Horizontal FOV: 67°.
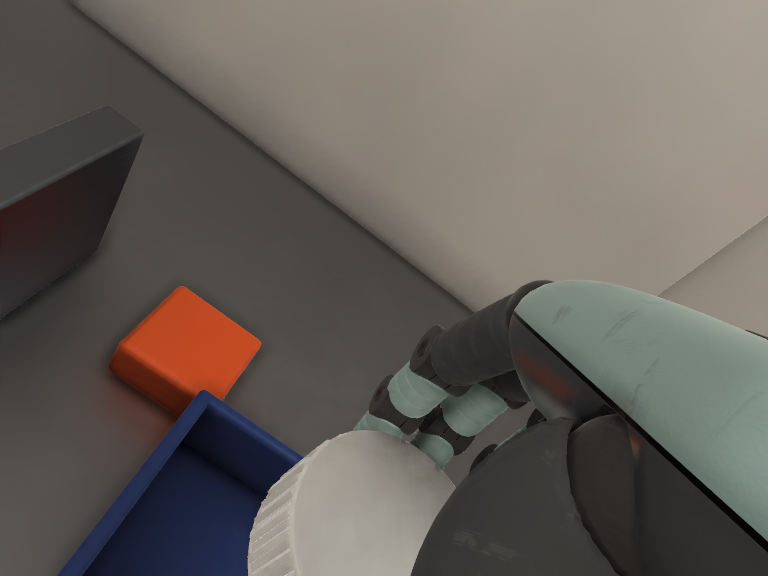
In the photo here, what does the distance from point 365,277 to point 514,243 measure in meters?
0.11

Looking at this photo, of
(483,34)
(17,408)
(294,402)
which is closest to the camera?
(17,408)

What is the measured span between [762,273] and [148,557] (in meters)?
0.44

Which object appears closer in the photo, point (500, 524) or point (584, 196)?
point (500, 524)

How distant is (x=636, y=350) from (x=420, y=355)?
9.1 cm

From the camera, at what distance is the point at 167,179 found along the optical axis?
0.36 m

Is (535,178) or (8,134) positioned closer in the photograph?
(8,134)

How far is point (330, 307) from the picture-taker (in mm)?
368

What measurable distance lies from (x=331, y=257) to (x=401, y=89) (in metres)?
0.12

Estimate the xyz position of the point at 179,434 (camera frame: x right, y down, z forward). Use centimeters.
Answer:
(-7.7, 5.5, 21.7)

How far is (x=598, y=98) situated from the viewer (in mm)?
352

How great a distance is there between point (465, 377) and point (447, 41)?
271 millimetres

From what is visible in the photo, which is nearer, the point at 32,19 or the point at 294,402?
the point at 294,402

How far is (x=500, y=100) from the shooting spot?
368 millimetres

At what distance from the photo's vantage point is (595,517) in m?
0.07

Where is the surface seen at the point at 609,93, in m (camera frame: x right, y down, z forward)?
(0.136, -0.118, 0.349)

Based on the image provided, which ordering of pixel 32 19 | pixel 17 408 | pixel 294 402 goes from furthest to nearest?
pixel 32 19
pixel 294 402
pixel 17 408

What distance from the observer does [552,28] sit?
13.32 inches

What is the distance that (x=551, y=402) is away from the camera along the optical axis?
0.09 meters

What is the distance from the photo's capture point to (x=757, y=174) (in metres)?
0.35

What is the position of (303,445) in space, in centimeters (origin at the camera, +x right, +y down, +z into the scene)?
(-4.1, 8.0, 29.2)

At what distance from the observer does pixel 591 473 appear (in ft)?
0.23

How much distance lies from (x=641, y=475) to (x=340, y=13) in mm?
363
